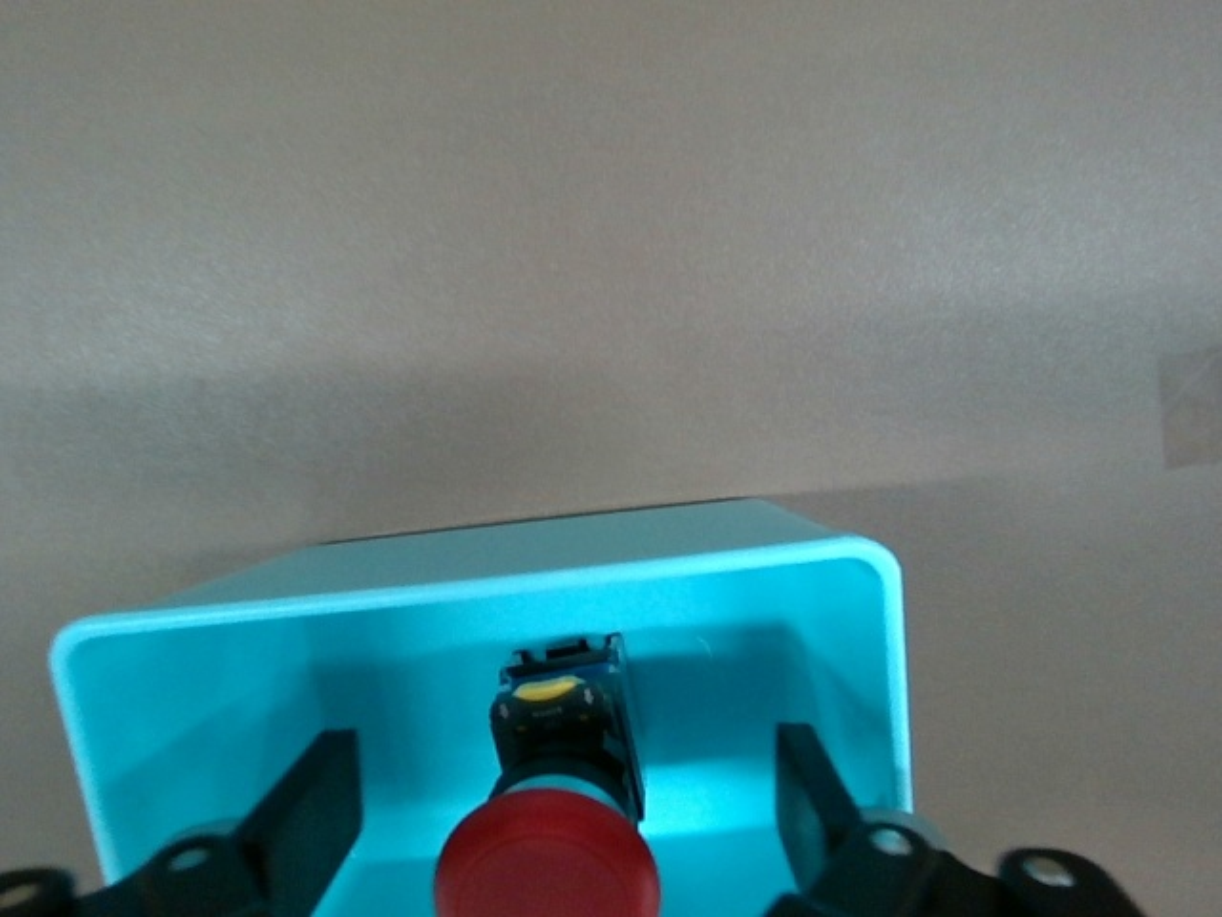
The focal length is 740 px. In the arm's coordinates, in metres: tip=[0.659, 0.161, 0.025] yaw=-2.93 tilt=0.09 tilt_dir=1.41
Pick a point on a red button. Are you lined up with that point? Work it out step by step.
Red button: at (547, 866)
Where the gripper would land: (570, 746)
Gap right in the image ≈ 0.001 m
Gap up in the image ≈ 0.008 m, ignoring height (the point only appears below the landing spot because of the viewpoint)
Image right, in the arm's axes = (cos(yaw), sin(yaw)) = (cos(-2.93), sin(-2.93)) = (-0.978, -0.210)
Image up, in the arm's axes = (-sin(yaw), cos(yaw)) = (0.210, -0.978)
Move = gap right · image right + gap up · image up = 0.001 · (-0.978, -0.210) + 0.008 · (0.210, -0.978) = (0.001, -0.008) m
Goal = tip + move = (0.659, 0.161) + (0.001, -0.008) = (0.660, 0.153) m
Distance to move = √(0.001² + (-0.008)²) = 0.008 m
Lined up (within 0.02 m)? 0.008 < 0.02, so yes
